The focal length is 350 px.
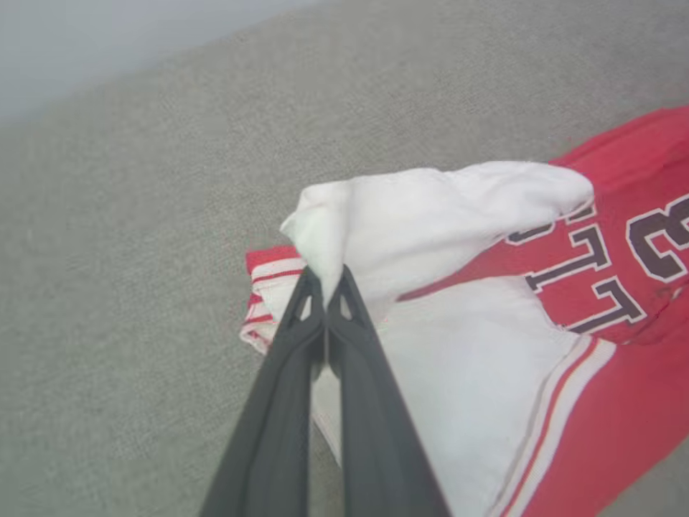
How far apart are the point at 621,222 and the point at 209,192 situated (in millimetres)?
273

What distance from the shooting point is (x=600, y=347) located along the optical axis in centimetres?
19.4

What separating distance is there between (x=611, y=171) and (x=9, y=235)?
0.417 m

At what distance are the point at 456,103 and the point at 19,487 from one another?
36.1 cm

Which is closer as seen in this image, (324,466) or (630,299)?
(324,466)

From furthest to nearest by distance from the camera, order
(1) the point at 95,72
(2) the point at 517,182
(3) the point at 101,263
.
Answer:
1. (1) the point at 95,72
2. (3) the point at 101,263
3. (2) the point at 517,182

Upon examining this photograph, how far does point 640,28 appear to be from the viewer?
30.2 centimetres

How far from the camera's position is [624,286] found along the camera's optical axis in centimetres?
21.1

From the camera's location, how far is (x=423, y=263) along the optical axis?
0.470ft

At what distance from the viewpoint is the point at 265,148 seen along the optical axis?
0.251 meters

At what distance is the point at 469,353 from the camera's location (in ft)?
0.636

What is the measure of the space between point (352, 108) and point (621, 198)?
0.197 meters

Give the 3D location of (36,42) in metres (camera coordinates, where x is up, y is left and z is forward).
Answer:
(0.241, 0.344, 0.360)

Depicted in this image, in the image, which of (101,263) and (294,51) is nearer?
(101,263)

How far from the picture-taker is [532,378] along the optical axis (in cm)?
18.9

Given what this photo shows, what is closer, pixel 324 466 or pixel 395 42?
pixel 324 466

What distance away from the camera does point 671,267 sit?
0.216 metres

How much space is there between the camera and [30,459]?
0.582 feet

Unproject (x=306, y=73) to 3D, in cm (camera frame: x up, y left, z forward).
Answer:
(15.4, 3.2, 28.4)

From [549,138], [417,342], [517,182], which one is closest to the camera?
[517,182]

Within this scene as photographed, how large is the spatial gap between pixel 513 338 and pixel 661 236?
0.130 meters

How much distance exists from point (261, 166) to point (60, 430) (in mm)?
194

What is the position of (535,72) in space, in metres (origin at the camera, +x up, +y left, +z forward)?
(0.151, -0.155, 0.276)
